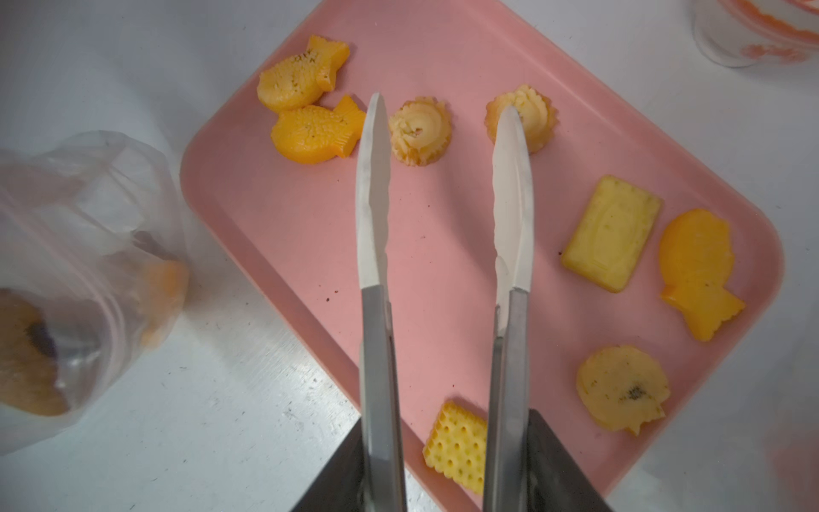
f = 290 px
From the hand camera, give the pink tray located at (453, 50)'s vertical offset from the gripper centerline. Report lengths in centimetres. Round it.

You need 12 cm up.

how far do I still have to push forward to be even with the pink tray located at (453, 50)
Report lengths in centimetres. Round it.

Something like 18 cm.

left or right of the gripper, the pink tray located at (453, 50)?

Right, I think.

